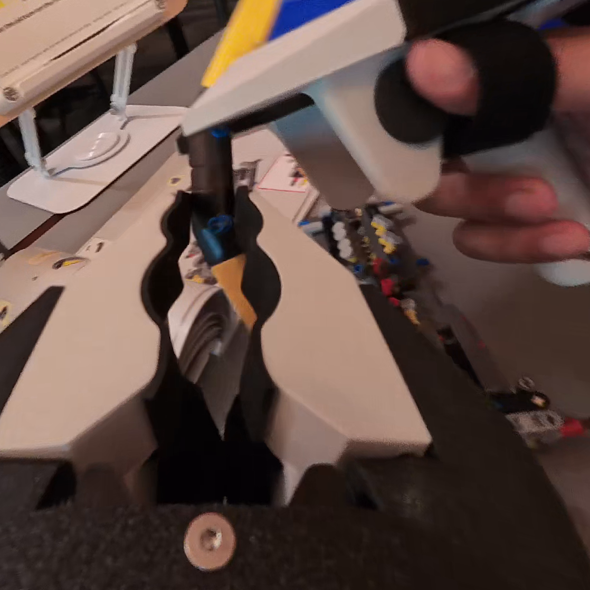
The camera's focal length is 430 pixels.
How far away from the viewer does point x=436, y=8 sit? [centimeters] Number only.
11

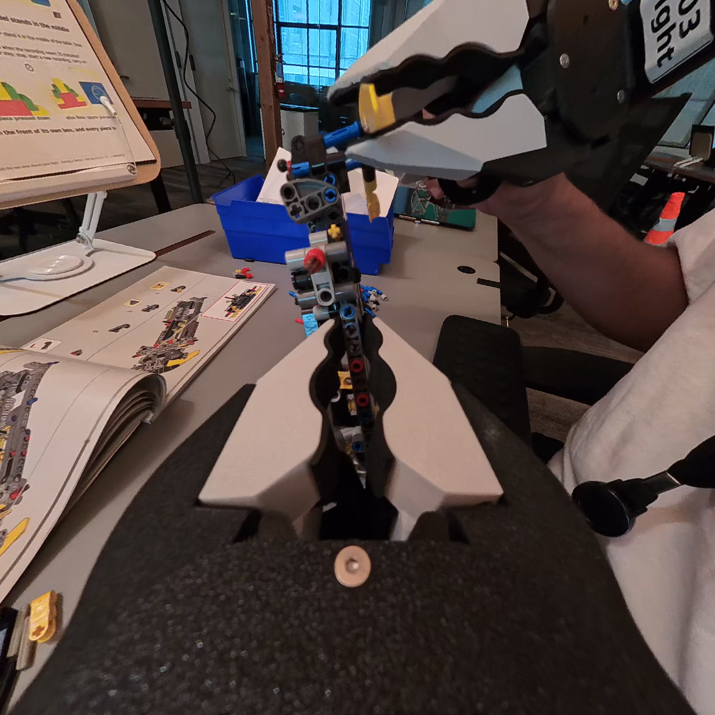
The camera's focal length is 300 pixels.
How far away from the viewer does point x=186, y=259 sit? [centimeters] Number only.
52

